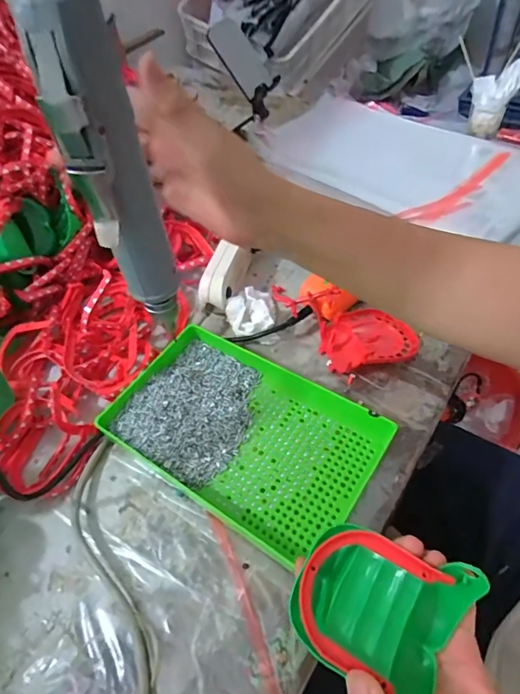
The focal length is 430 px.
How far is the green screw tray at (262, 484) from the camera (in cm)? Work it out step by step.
Opposite edges: (152, 361), (354, 508)
Real span ≈ 23.7 cm
Span in pixels = √((354 − 152)² + (508 − 361)²) = 250 px
Distance = focal length × real span ÷ span in pixels = 430 × 23.7 ÷ 250 = 40.8 cm
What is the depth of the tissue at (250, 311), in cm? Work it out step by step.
Opposite edges: (225, 311), (276, 311)
Real span ≈ 5.9 cm
Span in pixels = 276 − 225 = 51 px
Distance = focal length × real span ÷ span in pixels = 430 × 5.9 ÷ 51 = 49.7 cm
